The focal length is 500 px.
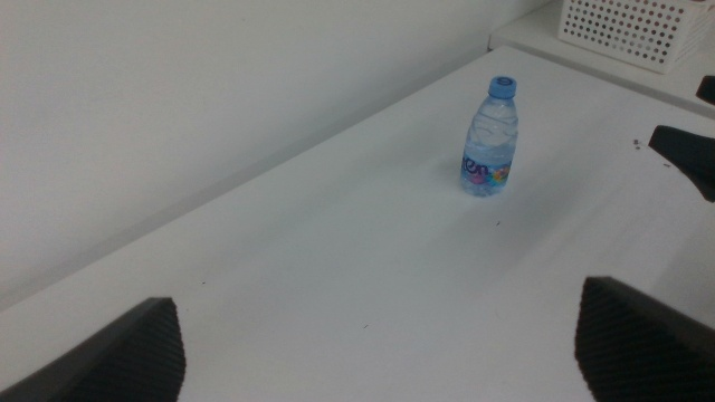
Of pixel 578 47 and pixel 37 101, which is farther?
pixel 578 47

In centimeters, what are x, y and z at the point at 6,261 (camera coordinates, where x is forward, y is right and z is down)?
(60.5, -42.6, 7.0)

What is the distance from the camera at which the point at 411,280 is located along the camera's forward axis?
59.0 centimetres

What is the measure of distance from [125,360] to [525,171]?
2.271ft

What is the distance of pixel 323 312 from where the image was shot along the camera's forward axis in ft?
1.84

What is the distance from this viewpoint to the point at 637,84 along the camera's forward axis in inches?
34.64

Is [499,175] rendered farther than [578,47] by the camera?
No

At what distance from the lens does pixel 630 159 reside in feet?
2.43

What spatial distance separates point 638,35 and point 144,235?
875mm

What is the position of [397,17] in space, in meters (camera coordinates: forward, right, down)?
(0.838, 0.057, -0.308)

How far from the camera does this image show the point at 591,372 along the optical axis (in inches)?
4.48

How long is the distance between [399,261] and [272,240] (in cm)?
16.4

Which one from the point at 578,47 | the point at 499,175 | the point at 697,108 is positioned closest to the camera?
the point at 499,175

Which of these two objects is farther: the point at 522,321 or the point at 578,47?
the point at 578,47

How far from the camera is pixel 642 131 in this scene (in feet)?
2.60

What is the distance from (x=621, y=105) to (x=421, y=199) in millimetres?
413

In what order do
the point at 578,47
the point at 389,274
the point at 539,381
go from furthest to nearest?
the point at 578,47 > the point at 389,274 > the point at 539,381

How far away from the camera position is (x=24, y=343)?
53.6 cm

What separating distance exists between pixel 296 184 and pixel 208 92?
0.557ft

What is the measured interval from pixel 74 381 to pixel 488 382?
47.2 cm

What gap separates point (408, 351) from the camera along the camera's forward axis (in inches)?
20.64

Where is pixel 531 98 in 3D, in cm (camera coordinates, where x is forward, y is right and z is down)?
(85.8, 28.5, -17.7)

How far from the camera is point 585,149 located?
75.9cm
